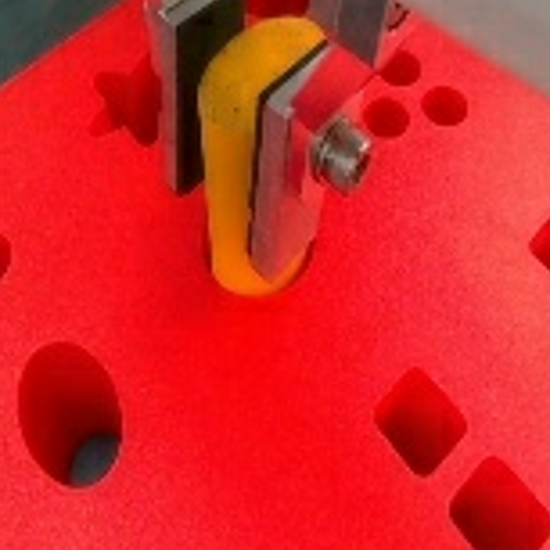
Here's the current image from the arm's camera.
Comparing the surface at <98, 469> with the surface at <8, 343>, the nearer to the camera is the surface at <8, 343>.
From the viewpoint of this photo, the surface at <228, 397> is 15.2 cm away.
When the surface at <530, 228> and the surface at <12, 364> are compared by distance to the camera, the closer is the surface at <12, 364>.
